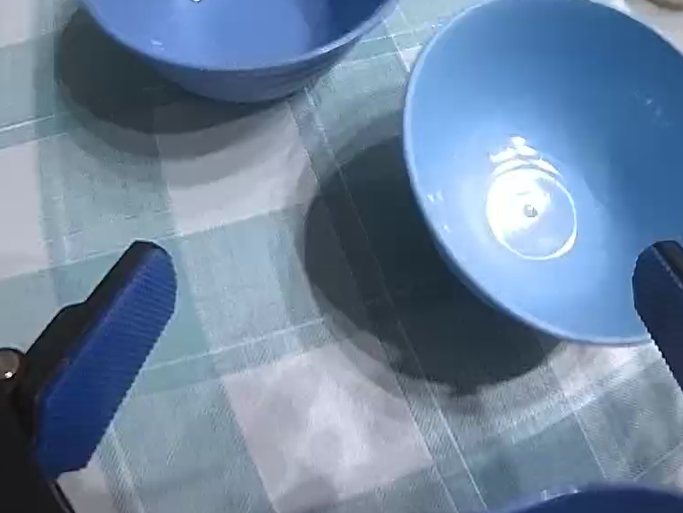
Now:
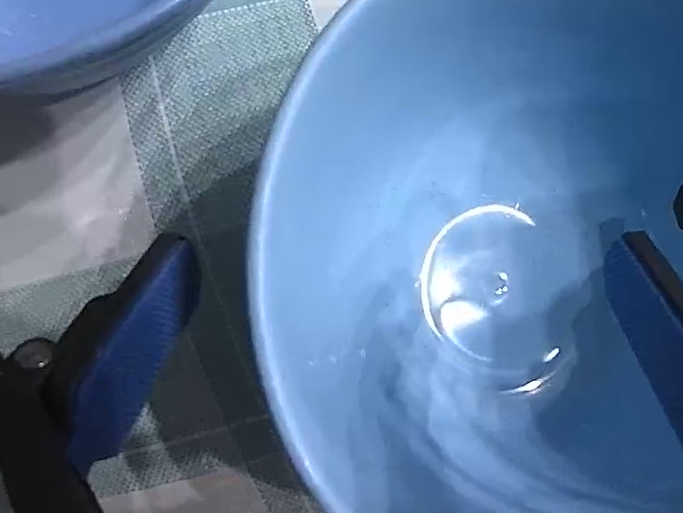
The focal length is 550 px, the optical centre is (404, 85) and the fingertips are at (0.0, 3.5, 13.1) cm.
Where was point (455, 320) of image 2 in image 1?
[506, 229]
